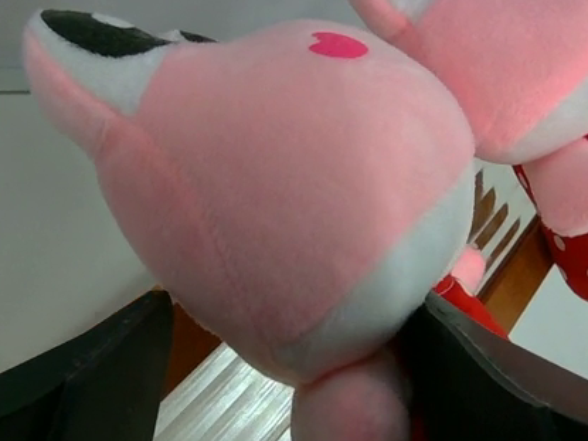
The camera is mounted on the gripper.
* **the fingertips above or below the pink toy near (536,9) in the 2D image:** below
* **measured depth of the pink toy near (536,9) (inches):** 6.8
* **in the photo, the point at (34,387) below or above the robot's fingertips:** below
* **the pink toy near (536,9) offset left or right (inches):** right: 3.1
